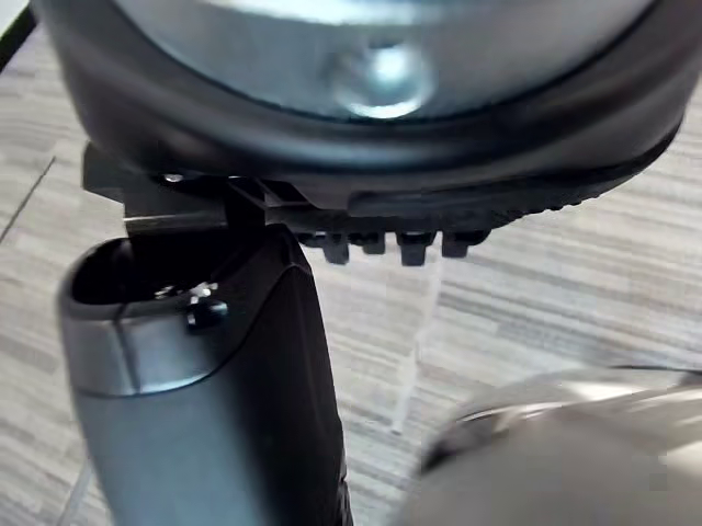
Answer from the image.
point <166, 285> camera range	5.4 centimeters
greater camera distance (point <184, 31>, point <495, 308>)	Point <495, 308>
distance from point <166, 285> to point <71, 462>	90.0 centimeters
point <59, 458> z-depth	66.0 centimeters
